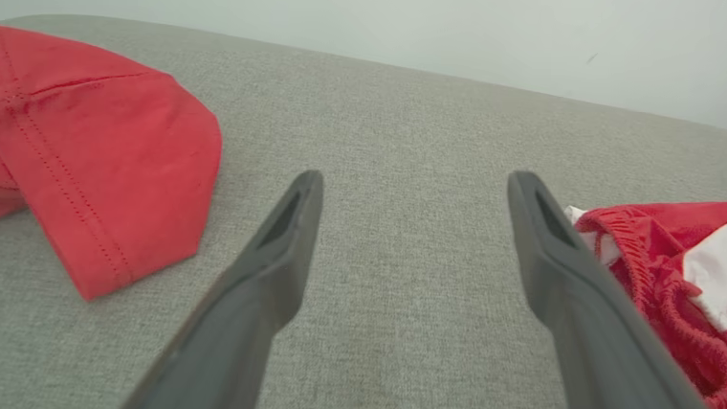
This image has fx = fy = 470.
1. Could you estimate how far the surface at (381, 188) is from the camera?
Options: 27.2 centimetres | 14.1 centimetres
27.2 centimetres
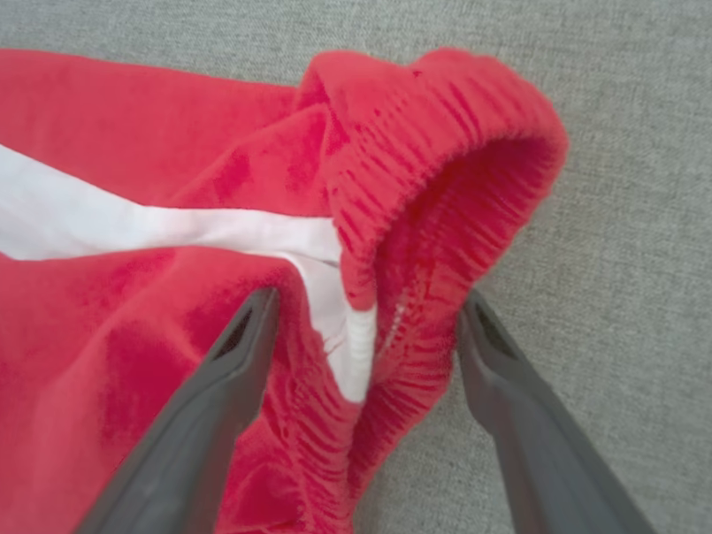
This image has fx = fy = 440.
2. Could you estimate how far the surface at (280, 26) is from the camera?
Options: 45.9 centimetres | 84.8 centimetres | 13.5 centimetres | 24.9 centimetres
13.5 centimetres
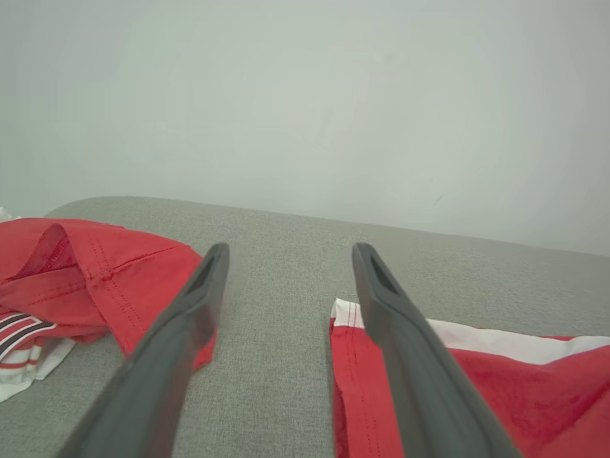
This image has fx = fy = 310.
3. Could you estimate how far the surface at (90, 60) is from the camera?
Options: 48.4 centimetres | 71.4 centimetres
48.4 centimetres
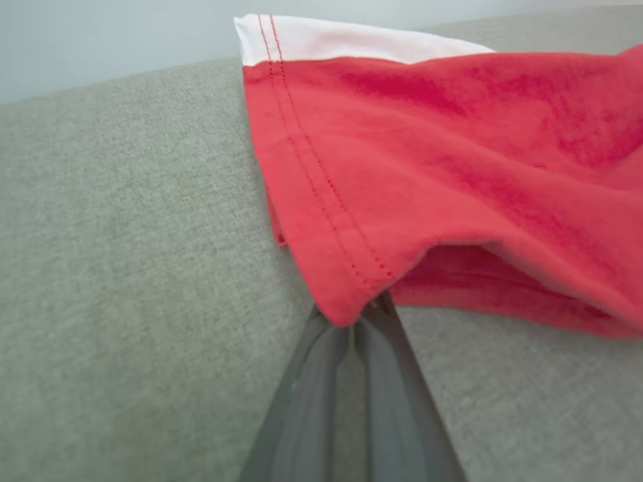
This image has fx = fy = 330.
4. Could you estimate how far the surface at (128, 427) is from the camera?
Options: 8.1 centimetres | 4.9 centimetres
8.1 centimetres
